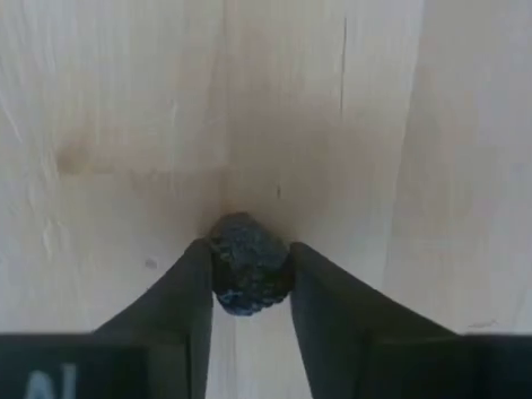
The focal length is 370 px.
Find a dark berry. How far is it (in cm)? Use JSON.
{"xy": [250, 275], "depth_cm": 9.3}
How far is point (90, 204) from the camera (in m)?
0.10
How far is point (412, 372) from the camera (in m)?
0.05
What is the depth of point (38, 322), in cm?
11.2
